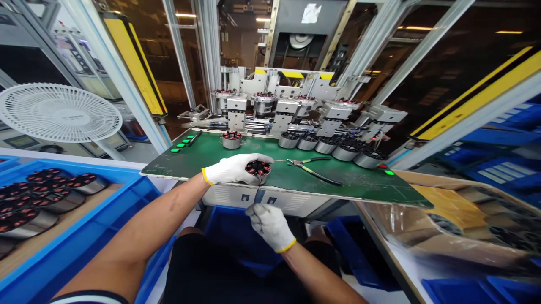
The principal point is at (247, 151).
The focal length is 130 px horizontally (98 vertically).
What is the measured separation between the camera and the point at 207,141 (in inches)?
19.50

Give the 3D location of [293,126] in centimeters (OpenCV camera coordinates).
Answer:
(17.0, -12.3, 49.4)

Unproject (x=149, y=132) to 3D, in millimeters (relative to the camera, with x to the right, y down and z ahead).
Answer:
(-352, -92, 473)

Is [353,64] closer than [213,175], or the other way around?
[213,175]

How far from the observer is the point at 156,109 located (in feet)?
1.31

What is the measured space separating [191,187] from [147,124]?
0.36 meters

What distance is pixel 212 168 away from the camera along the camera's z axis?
0.927 feet

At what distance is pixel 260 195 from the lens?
76.5 cm

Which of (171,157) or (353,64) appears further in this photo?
(353,64)

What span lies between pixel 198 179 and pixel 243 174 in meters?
0.09

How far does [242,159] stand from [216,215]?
2.829ft

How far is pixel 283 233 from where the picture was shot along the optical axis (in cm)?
27.9

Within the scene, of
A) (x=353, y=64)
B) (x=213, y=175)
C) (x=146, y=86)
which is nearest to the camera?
(x=213, y=175)

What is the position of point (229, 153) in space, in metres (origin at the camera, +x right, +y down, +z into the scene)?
(-0.066, 0.007, 0.461)

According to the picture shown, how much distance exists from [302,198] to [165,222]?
25.86 inches

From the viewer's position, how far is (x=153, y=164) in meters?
0.36

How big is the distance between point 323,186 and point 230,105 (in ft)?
1.32

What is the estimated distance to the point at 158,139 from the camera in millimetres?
498

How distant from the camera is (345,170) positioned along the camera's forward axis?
15.65 inches

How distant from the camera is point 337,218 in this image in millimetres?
690

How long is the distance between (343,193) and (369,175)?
14.8 cm

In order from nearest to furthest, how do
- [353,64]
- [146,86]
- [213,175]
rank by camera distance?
[213,175] < [146,86] < [353,64]
